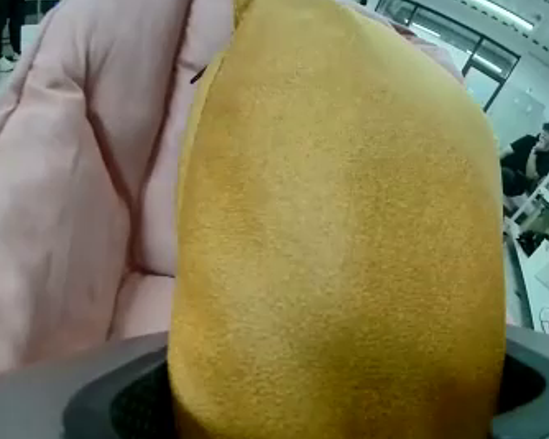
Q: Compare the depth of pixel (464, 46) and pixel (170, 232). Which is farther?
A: Pixel (464, 46).
